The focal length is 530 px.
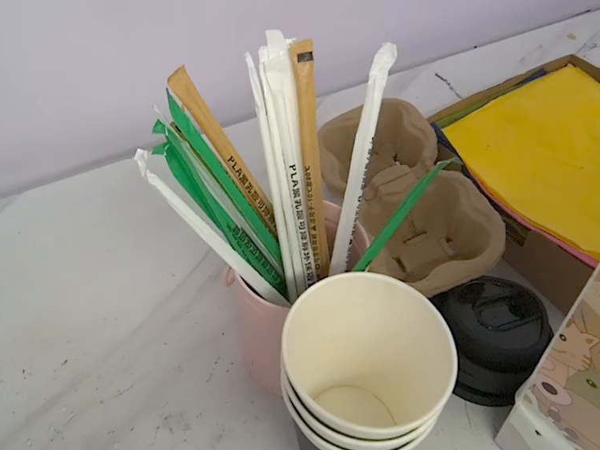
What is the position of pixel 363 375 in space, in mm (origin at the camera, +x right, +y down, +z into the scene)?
(39, 93, 363)

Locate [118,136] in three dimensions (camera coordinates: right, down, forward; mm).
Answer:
(-217, -98, 609)

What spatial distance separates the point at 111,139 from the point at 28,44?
138 millimetres

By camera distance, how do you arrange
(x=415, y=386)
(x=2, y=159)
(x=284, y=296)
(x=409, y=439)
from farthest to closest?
(x=2, y=159) > (x=284, y=296) > (x=415, y=386) > (x=409, y=439)

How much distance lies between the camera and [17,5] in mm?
475

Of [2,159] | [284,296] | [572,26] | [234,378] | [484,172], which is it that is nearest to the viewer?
[284,296]

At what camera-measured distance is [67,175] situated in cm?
60.9

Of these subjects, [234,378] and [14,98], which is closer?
[234,378]

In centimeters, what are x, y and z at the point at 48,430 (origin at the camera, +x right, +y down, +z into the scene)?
(-19.7, 15.1, 39.1)

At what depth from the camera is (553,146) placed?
0.532m

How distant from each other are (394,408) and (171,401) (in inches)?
6.73

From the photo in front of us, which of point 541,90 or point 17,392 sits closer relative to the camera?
point 17,392

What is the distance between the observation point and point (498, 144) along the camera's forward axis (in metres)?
0.529

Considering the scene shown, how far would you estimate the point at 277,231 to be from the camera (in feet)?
1.222

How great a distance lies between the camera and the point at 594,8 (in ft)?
2.722

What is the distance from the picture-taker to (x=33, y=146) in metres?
0.568

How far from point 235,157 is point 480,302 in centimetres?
21.4

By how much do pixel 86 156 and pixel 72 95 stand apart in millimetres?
79

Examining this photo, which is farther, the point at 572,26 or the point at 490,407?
the point at 572,26

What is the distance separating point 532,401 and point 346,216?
0.506ft

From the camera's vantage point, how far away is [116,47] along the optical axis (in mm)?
543

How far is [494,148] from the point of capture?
52.6 centimetres

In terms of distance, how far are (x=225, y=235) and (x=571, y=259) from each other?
0.271m
